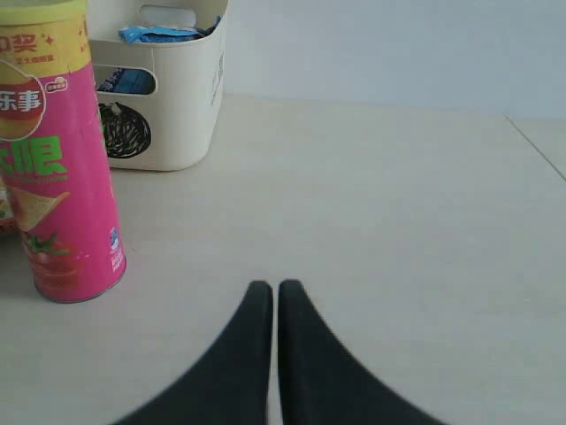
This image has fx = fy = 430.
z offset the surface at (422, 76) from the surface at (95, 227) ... 336 mm
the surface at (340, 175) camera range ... 499 mm
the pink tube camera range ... 261 mm
